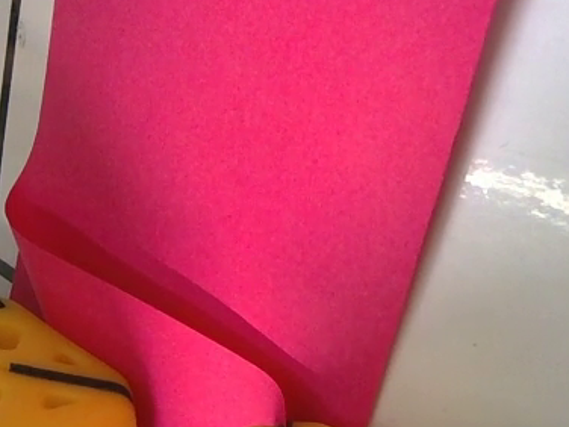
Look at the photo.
Is pixel [527, 321] in excess of 10 cm from the lens?
no
Is the sheet at [276, 96] in excess of 4 cm from the lens?
yes
Is pixel [289, 230] in excess of 7 cm from the lens?
yes
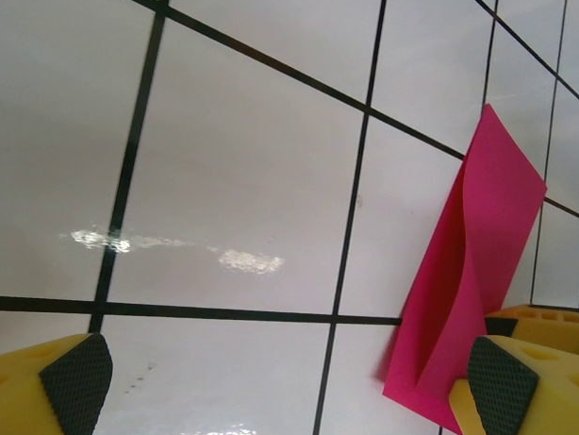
Is the paper at [474, 261] in excess of 40 cm from the lens?
no
Is pixel [305, 224] in excess of 9 cm from the lens?
yes
Is pixel [551, 190] in excess of 63 cm from the lens?
no
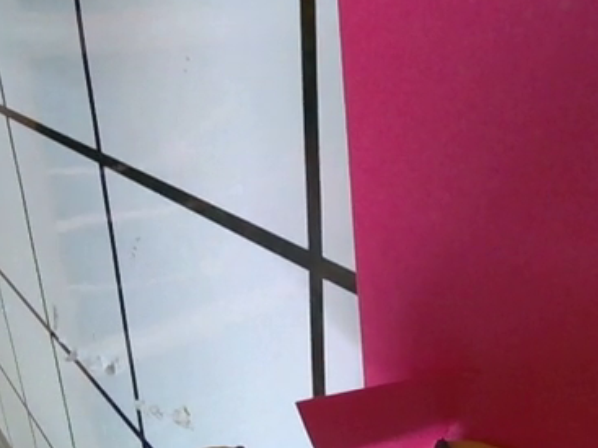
Is the sheet at [590, 119] in excess of 10 cm from the lens?
no
Is pixel [251, 359] in excess of 7.3 cm from the lens?
yes
Is pixel [422, 443] in excess of 20 cm from the lens?
no
